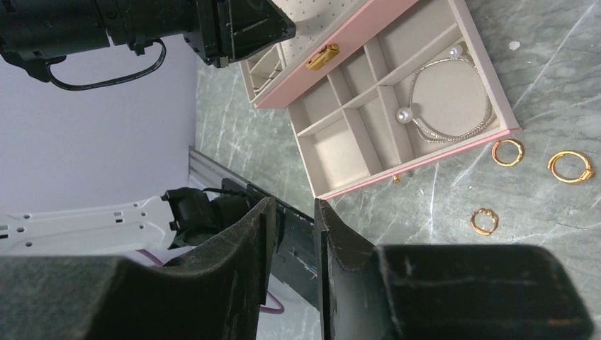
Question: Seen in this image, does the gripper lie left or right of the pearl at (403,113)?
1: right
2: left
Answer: 2

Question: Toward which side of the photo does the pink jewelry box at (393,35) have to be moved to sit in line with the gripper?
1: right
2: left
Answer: 2

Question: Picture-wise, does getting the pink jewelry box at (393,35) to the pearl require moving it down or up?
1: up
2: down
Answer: 2

